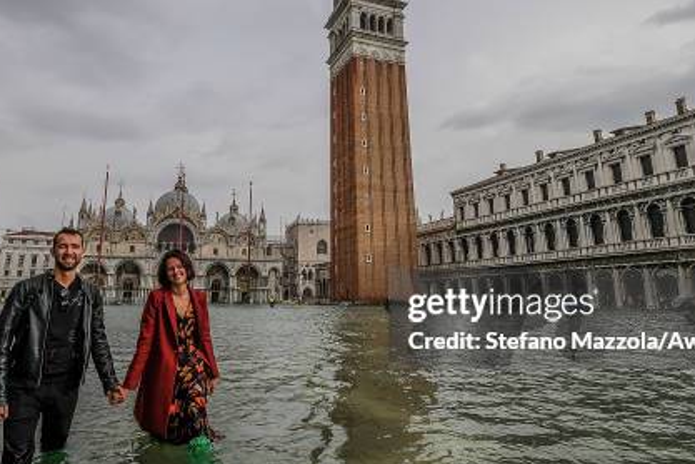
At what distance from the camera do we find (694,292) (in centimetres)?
3130

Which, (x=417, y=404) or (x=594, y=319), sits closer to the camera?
(x=417, y=404)

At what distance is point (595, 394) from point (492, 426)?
8.30ft

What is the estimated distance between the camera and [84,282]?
3901mm

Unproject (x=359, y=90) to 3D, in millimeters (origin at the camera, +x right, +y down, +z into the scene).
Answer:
(1075, -14348, 53445)

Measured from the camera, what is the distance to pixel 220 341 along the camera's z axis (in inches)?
590

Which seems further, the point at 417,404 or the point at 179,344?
the point at 417,404

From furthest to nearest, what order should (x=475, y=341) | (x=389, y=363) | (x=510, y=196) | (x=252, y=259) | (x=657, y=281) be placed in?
1. (x=252, y=259)
2. (x=510, y=196)
3. (x=657, y=281)
4. (x=475, y=341)
5. (x=389, y=363)

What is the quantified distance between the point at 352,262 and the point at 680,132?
92.3 feet

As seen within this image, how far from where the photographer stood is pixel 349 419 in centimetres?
567

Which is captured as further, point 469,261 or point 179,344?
point 469,261

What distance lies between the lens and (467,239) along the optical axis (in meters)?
49.4

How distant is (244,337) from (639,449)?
42.2 ft

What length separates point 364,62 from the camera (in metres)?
54.6

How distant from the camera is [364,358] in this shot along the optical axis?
1111cm

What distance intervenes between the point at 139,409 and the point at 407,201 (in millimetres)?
50483

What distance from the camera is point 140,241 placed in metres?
73.8

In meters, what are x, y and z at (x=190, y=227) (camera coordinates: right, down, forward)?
(-22.80, -0.66, 75.01)

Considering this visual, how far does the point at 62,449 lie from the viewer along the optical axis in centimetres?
398

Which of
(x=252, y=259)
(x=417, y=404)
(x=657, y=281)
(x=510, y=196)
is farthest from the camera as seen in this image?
(x=252, y=259)

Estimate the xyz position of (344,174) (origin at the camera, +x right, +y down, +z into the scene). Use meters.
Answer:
(-0.47, -6.00, 54.67)

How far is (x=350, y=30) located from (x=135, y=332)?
4494cm

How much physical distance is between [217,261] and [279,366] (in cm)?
6846
